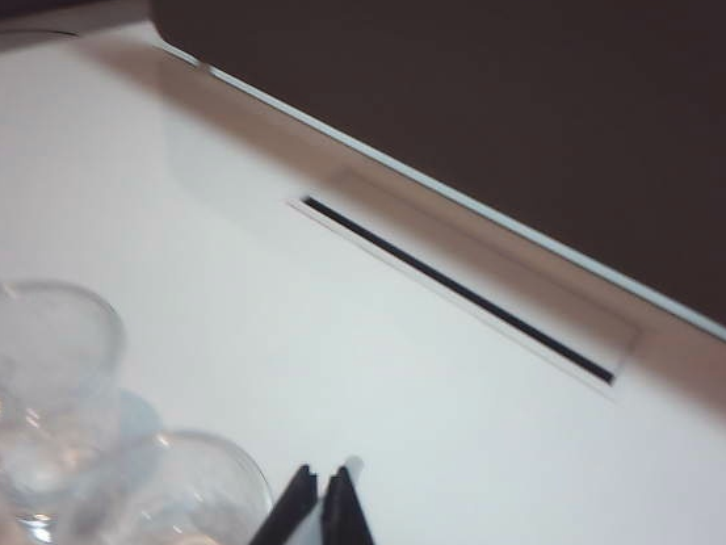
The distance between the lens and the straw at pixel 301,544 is 8.3 centimetres.
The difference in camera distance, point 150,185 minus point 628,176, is 9.7 centimetres.
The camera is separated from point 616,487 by 45.0 centimetres.
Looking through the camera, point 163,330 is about 51.0 centimetres away.
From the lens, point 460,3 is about 57.8 centimetres away.
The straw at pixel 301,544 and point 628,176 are 56.0 centimetres apart.
